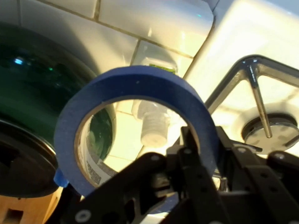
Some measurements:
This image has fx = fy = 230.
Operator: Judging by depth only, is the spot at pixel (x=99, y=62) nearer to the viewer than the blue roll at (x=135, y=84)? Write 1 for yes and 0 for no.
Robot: 0
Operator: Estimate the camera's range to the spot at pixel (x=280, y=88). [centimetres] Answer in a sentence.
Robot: The spot at pixel (x=280, y=88) appears at a camera distance of 28.1 centimetres.
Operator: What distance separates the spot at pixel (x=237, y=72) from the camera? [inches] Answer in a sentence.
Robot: In this image, the depth of the spot at pixel (x=237, y=72) is roughly 9.6 inches.
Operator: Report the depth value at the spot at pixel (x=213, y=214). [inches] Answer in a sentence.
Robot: From the viewpoint of this photo, the spot at pixel (x=213, y=214) is 2.9 inches away.
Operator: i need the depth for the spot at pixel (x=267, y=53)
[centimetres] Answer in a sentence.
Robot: The camera sees the spot at pixel (x=267, y=53) at a depth of 22.8 centimetres.
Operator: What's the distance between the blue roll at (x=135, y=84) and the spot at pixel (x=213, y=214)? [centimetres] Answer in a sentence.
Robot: Measured in 3D, the distance from the blue roll at (x=135, y=84) to the spot at pixel (x=213, y=214) is 7.6 centimetres.
